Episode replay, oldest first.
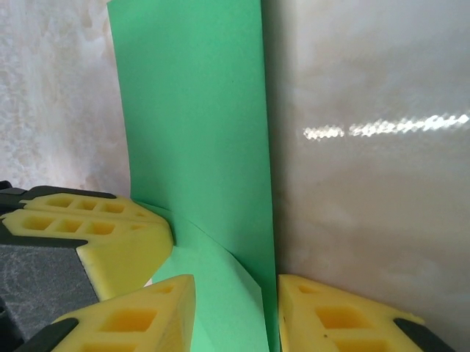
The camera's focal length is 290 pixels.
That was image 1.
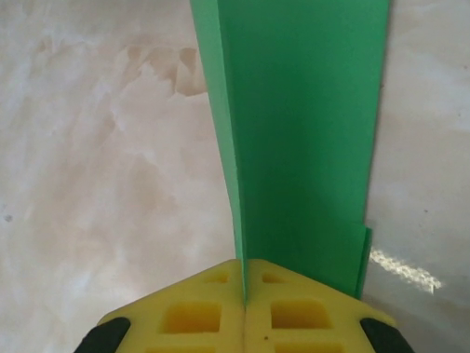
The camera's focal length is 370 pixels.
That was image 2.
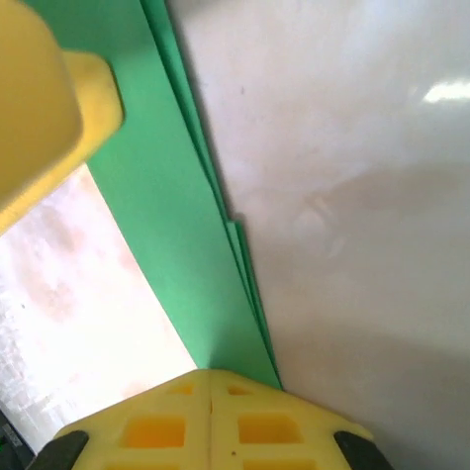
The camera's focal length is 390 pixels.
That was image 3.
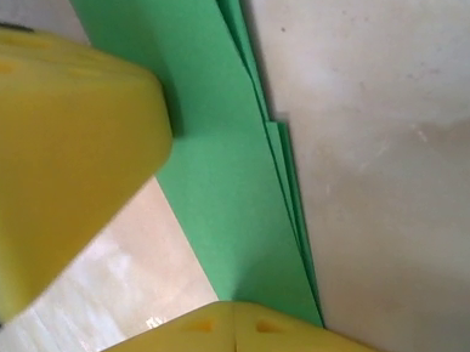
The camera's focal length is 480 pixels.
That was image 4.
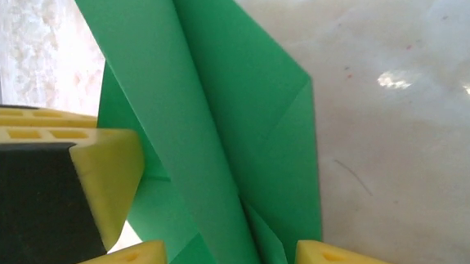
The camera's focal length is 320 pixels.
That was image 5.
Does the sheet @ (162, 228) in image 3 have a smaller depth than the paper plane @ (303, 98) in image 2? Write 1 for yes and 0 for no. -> 1
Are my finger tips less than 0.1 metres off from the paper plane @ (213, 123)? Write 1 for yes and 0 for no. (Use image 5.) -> 1
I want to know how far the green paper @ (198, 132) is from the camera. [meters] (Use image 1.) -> ~0.105 metres
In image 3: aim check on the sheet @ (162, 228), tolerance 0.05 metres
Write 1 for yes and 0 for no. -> 1
